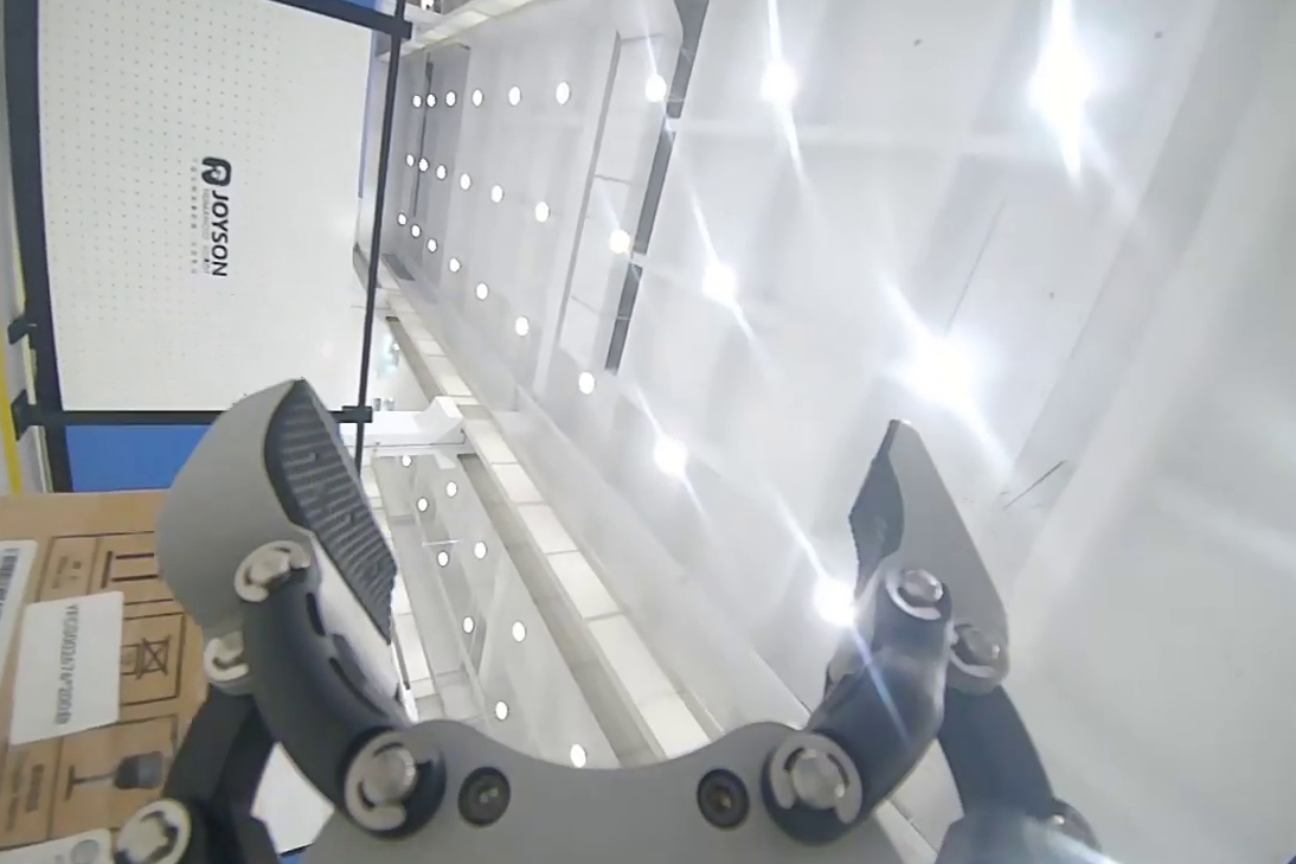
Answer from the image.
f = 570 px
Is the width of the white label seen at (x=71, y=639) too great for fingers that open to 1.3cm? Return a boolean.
true

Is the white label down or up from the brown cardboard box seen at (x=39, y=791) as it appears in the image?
up

